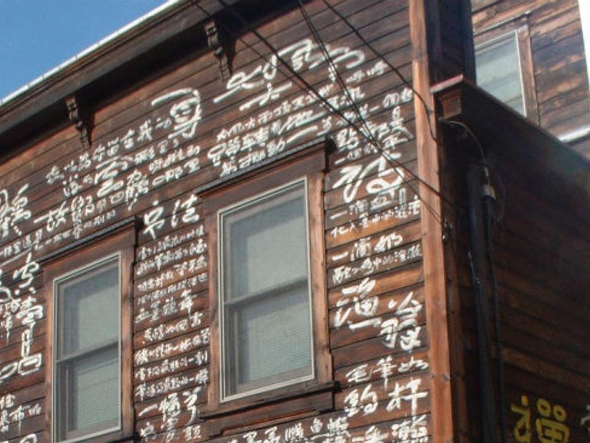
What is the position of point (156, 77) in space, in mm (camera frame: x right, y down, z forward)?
(-1394, -1448, 12306)

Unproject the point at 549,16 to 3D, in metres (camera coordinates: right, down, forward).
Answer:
(3.10, -2.49, 14.97)

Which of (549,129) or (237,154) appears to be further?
(549,129)

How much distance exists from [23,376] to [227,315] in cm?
308

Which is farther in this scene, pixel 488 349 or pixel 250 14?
pixel 250 14

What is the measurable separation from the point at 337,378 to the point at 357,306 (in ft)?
1.93

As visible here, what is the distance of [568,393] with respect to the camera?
10308 mm

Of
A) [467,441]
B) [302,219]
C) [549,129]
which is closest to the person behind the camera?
[467,441]

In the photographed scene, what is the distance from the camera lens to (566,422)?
10175mm

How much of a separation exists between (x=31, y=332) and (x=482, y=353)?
5473mm

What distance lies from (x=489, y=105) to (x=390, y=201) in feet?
3.73

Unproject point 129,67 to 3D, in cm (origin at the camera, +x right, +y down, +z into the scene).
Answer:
(-167, -155, 1237)

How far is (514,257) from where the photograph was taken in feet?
33.4

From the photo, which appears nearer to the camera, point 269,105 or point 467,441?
point 467,441

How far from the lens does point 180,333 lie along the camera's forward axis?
1110cm

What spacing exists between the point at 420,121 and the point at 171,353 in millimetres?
3266

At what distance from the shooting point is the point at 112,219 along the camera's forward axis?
12202 millimetres

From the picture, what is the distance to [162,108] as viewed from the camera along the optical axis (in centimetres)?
1211

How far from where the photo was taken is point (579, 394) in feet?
34.4

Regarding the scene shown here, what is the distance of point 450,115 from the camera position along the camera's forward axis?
9.53 metres

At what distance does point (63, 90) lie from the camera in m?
12.9

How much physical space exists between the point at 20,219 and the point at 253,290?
3.84 m

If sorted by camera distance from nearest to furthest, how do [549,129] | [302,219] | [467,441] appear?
1. [467,441]
2. [302,219]
3. [549,129]
